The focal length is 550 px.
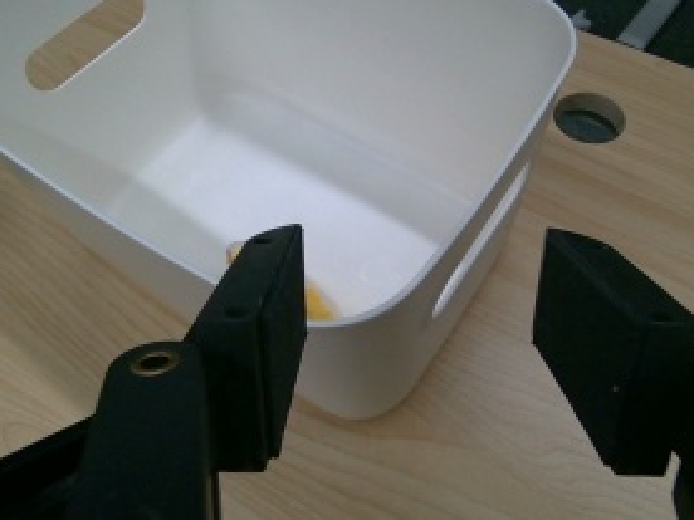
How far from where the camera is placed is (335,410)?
0.267 metres

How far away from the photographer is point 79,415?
1.018ft

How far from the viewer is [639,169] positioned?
1.161ft

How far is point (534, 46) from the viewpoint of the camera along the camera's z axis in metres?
0.240

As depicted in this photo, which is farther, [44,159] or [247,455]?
[44,159]

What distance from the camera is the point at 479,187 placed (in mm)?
327

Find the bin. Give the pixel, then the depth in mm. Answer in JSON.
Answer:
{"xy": [473, 101], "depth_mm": 290}

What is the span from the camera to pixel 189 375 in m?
0.069

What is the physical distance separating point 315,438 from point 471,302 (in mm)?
117

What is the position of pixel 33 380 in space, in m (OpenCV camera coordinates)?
(-0.180, 0.070, 0.324)

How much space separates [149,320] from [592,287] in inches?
11.75

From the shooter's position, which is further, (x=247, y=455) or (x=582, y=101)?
(x=582, y=101)

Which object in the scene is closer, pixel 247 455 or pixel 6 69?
pixel 247 455

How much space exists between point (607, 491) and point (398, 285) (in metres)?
0.153

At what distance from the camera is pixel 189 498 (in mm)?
52

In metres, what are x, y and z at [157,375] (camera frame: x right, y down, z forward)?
(-0.024, 0.014, 0.069)

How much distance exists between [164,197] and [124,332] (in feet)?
0.317

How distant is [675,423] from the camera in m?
0.076
